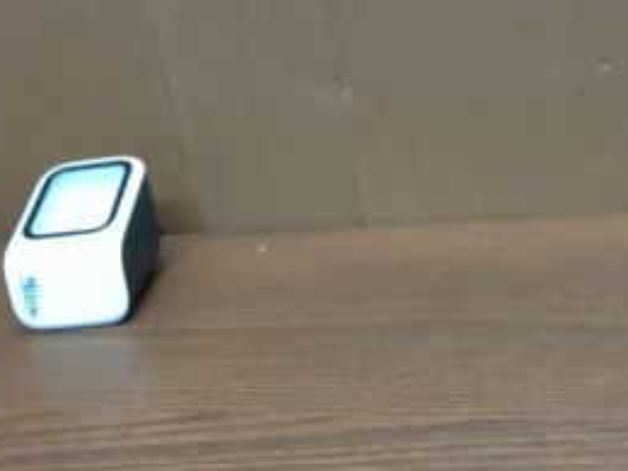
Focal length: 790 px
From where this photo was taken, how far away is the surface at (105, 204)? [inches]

23.0 in

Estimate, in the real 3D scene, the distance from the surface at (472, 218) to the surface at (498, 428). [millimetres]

266 mm

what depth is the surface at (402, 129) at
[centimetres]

61.2 cm

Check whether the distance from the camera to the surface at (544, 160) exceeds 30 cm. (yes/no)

yes

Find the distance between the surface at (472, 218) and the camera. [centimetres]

62.7 cm

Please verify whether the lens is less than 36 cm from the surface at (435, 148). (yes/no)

no

